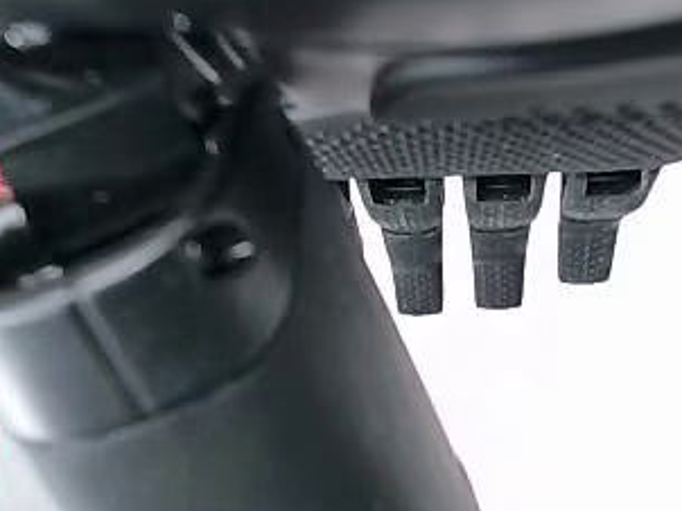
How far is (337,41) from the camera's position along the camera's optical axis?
57mm

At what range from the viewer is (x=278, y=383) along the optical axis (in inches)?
2.63

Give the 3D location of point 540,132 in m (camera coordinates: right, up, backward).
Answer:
(0.020, 0.012, -0.069)

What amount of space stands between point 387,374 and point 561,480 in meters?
0.912

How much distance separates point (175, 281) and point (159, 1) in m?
0.023

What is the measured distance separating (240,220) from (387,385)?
0.024 meters

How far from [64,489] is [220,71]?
0.043 m

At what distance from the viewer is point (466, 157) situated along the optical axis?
0.079 m

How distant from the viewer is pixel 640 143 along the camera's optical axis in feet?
0.228

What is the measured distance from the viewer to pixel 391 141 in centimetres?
7.0

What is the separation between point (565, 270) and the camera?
14.7cm

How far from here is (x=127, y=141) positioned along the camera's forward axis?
0.213ft

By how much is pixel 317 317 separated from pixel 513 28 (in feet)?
0.106

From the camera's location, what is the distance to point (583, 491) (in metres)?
0.843

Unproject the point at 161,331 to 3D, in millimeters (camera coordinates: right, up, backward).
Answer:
(-17, -7, -64)

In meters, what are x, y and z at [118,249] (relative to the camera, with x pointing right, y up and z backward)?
(-0.020, 0.000, -0.065)

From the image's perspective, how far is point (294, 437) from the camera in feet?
0.221

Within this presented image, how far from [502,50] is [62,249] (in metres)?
0.043
